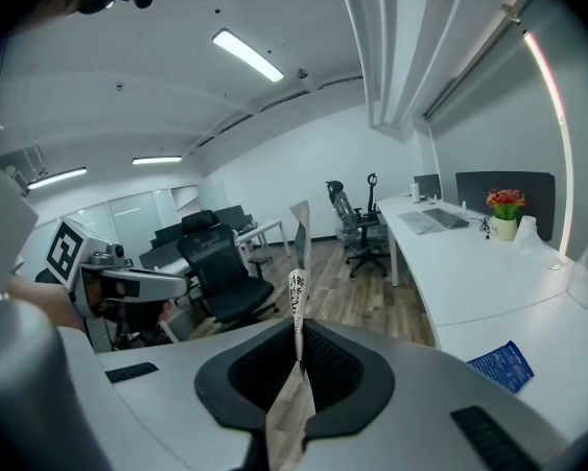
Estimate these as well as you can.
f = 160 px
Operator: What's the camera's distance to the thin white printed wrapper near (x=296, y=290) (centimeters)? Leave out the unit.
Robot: 11.5
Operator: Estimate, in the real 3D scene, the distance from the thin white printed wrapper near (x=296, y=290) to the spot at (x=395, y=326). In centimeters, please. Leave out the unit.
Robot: 130.2
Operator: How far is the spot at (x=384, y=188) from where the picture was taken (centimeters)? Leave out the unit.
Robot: 259.5
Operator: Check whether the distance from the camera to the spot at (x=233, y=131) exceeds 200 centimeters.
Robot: yes
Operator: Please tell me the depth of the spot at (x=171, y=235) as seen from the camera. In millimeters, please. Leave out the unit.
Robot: 1779
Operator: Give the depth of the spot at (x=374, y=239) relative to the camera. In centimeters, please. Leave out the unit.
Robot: 158.5
